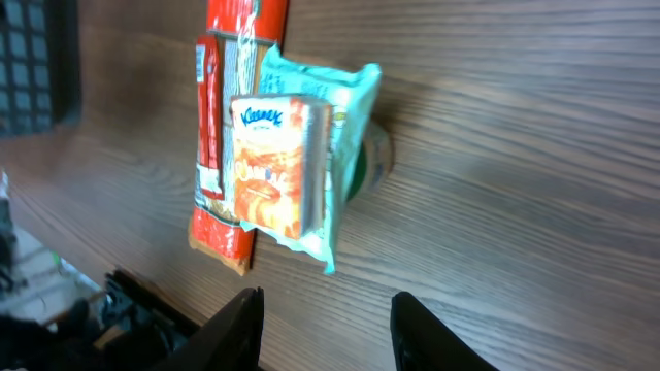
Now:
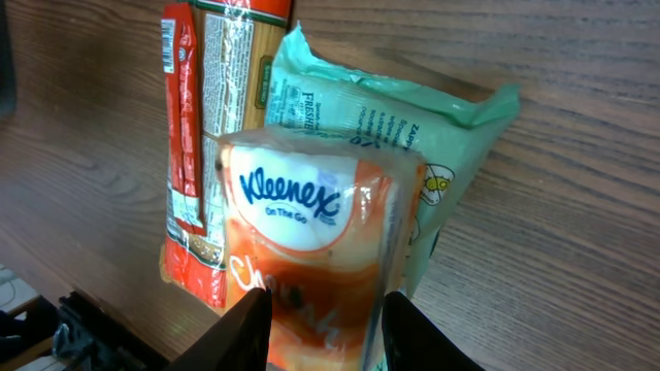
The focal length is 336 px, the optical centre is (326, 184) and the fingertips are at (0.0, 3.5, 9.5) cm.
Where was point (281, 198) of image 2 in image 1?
[259, 119]
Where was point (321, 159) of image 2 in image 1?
[276, 98]
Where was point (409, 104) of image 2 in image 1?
[326, 78]
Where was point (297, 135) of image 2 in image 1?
[269, 95]
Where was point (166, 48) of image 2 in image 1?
[198, 65]
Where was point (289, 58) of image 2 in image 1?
[269, 60]
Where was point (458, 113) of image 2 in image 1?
[348, 80]
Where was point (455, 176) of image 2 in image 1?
[348, 111]
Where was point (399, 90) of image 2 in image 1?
[323, 72]
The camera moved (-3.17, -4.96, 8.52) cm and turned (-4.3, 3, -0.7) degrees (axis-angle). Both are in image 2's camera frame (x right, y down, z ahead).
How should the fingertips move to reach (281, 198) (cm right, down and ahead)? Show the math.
Same point in image 1: (259, 119)
Lens distortion: small
Corrected for the turn = (259, 119) rotated by (4.3, -3, 0.7) degrees = (240, 90)
Disparity in y = 90 - 198 = -108 px
Pixels from centre = 90 - 184 = -94 px
Depth = (focal length * move down - pixels from centre * move ahead) / disparity = (336 * (-4.96) - (-94) * 8.52) / (-108) = (-1666.56 - (-800.88)) / (-108) = -865.68 / (-108) = 8.0 cm
Right of the camera = (x - centre x) * depth / focal length = (281 - 326) * 8.0 / 336 = -1.1 cm
Down from the camera = (y - centre y) * depth / focal length = (198 - 184) * 8.0 / 336 = 0.3 cm
From the fingertips = (right, down, depth) - fingertips = (-1.1, 0.3, 8.0) - (0.0, 3.5, 9.5) = (-1.1, -3.2, -1.5) cm
Between the fingers? no
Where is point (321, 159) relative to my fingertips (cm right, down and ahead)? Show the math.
Same point in image 1: (276, 98)
Lens distortion: small
Corrected for the turn = (276, 98) rotated by (4.3, -3, 0.7) degrees = (258, 69)
Disparity in y = 69 - 159 = -90 px
Pixels from centre = 69 - 184 = -115 px
Depth = (focal length * move down - pixels from centre * move ahead) / disparity = (336 * (-4.96) - (-115) * 8.52) / (-90) = (-1666.56 - (-979.8)) / (-90) = -686.76 / (-90) = 7.6 cm
Right of the camera = (x - centre x) * depth / focal length = (321 - 326) * 7.6 / 336 = -0.1 cm
Down from the camera = (y - centre y) * depth / focal length = (159 - 184) * 7.6 / 336 = -0.6 cm
From the fingertips = (right, down, depth) - fingertips = (-0.1, -0.6, 7.6) - (0.0, 3.5, 9.5) = (-0.1, -4.1, -1.9) cm
Between the fingers? no
